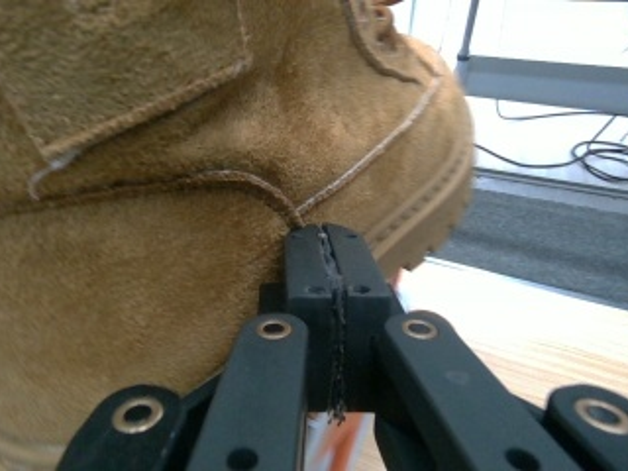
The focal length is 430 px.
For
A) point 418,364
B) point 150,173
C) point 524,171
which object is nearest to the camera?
point 418,364

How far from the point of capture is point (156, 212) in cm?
10.8

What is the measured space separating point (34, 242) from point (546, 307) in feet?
1.315

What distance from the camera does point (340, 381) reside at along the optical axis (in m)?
0.083

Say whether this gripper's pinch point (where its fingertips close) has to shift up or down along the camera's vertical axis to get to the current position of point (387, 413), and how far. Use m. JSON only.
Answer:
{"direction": "down", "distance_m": 0.025}

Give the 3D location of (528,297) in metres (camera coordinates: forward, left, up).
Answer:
(0.395, -0.191, -0.055)

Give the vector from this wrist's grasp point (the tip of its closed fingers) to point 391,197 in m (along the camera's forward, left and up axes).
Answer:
(0.043, -0.027, 0.020)

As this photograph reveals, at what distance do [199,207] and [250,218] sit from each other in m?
0.015

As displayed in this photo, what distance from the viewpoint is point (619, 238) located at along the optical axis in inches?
53.73

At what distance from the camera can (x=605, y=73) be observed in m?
1.372

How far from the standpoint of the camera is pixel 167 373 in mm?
120

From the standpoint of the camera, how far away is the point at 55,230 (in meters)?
0.098

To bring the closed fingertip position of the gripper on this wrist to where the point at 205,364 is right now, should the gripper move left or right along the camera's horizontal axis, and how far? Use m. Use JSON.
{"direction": "left", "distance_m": 0.032}

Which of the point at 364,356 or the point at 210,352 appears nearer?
the point at 364,356

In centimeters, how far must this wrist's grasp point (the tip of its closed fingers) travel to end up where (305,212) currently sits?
1.5

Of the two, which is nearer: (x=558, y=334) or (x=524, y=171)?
(x=558, y=334)

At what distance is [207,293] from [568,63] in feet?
5.266

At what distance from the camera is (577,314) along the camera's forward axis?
0.380 metres

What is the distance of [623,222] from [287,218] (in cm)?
163.5

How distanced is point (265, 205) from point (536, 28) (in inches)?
76.43

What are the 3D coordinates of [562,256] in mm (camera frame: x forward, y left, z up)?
(1315, -733, -61)

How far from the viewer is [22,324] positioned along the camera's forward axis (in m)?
0.104

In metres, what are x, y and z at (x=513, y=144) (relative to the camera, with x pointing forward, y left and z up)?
(1.768, -0.796, 0.367)

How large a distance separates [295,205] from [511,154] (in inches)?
71.23

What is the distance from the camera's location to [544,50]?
1.535 m

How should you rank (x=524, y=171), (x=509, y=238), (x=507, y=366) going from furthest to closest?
(x=524, y=171), (x=509, y=238), (x=507, y=366)

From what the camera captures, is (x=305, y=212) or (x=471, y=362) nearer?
(x=471, y=362)
